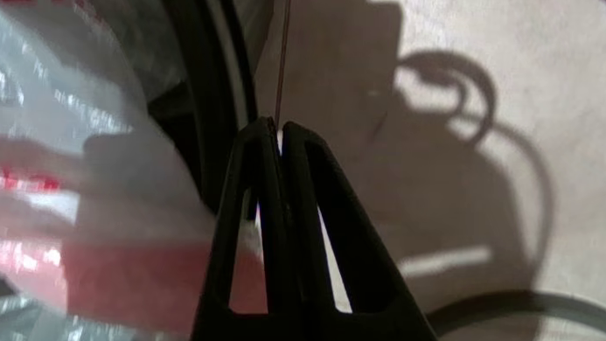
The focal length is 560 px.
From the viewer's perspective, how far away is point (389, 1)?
389 millimetres

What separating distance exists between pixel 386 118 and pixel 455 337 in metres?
0.191

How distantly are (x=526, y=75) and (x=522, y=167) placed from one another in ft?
0.216

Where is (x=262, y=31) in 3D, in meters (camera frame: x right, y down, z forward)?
(-0.029, -0.097, 0.393)

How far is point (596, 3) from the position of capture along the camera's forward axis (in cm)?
38.5

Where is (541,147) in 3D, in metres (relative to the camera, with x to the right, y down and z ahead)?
(0.165, -0.017, 0.418)

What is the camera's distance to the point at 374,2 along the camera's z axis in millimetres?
389

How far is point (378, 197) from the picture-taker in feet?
1.429

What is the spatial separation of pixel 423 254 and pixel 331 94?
0.472ft

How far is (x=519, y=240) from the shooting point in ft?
1.449

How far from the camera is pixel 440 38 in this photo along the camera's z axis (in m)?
0.396

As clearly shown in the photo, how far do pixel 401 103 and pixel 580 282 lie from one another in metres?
0.194

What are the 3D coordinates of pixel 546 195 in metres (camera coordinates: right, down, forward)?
(0.173, 0.018, 0.429)

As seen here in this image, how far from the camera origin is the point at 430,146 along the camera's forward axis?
421 millimetres

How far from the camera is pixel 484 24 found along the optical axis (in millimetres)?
392

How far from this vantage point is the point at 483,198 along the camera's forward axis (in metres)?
0.432

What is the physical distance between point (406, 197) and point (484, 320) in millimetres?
119

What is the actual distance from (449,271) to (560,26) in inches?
7.54
